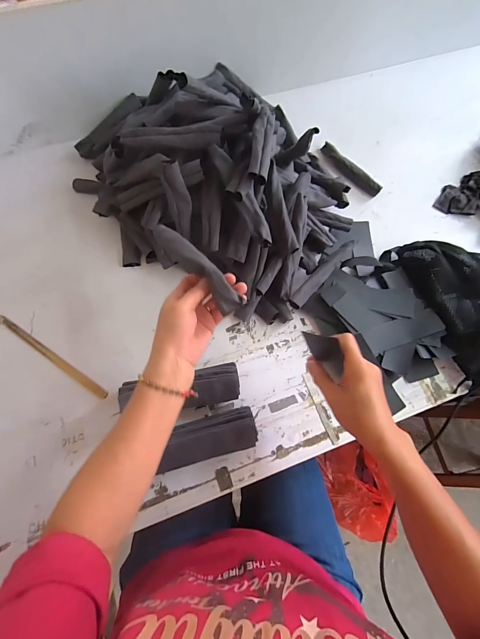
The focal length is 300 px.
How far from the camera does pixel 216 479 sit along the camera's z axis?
47.7 centimetres

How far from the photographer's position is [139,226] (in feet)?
1.94

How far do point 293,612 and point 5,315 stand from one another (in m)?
0.64

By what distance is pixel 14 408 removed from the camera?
0.51 m

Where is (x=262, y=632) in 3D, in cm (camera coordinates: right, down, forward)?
(1.8, 25.0, 23.9)

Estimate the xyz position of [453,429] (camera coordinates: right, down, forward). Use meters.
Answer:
(0.884, 0.456, 1.243)

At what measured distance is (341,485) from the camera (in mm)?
1024

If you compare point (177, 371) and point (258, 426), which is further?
point (258, 426)

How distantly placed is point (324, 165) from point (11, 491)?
0.87 metres

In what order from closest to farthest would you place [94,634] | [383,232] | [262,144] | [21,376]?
[94,634] → [262,144] → [21,376] → [383,232]

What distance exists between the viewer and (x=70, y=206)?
2.211ft

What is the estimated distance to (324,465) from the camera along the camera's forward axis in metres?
1.03

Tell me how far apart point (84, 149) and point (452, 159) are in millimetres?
891

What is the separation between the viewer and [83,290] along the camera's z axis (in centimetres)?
59.7

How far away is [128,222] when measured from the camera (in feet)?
1.97

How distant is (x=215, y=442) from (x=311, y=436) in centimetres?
16.2

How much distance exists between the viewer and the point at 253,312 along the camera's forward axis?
0.58 meters

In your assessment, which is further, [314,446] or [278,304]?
[278,304]

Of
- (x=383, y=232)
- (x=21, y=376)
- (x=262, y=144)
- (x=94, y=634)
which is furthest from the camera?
(x=383, y=232)

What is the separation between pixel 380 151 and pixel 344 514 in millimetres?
1054

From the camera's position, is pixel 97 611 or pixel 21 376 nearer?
pixel 97 611

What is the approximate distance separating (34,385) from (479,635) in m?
0.67

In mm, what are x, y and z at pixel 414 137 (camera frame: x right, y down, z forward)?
(444, -463, 764)
